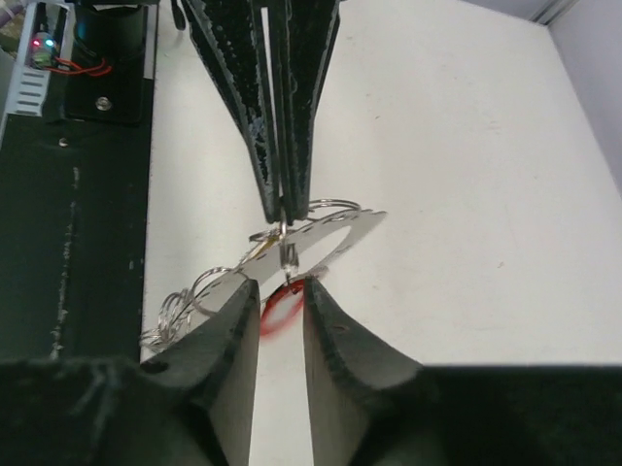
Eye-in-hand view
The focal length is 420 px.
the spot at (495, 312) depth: 19.5 inches
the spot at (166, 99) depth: 17.4 inches
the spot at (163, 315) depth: 13.9 inches
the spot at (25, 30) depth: 16.1 inches
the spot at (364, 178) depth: 19.8 inches
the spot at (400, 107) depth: 22.7 inches
